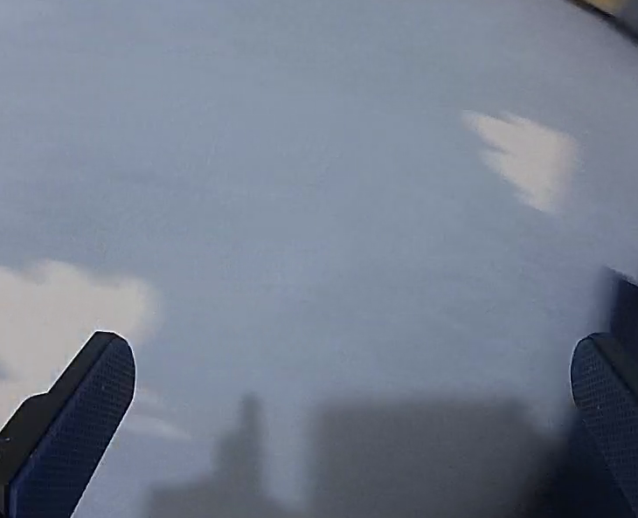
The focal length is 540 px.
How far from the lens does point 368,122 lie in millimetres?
302

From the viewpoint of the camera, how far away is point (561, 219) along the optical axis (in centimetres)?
29.5

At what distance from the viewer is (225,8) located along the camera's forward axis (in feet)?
1.08

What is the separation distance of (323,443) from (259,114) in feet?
0.58

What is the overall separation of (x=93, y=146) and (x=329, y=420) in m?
0.17

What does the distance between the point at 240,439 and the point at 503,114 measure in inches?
10.30

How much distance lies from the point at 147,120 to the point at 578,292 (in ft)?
0.82

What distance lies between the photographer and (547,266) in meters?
0.28

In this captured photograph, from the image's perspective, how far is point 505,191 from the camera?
29.7 cm

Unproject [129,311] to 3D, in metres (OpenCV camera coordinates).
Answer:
(-0.080, 0.024, 0.217)

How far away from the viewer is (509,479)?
0.21 m

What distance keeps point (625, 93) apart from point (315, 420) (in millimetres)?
374

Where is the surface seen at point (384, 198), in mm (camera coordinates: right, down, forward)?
(34, -31, 276)

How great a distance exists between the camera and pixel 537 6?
1.413 feet

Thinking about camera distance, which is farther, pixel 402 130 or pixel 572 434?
pixel 402 130

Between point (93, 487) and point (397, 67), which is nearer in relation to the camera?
point (93, 487)

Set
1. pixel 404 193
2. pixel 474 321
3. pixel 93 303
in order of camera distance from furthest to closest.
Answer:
pixel 404 193
pixel 474 321
pixel 93 303

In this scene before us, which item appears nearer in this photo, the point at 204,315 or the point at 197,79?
the point at 204,315

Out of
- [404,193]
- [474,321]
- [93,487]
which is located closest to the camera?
[93,487]

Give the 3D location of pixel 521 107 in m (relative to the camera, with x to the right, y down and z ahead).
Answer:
(0.140, -0.102, 0.342)

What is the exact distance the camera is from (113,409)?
10.2cm

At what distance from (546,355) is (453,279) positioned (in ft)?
0.20

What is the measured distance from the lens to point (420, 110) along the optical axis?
1.040 feet
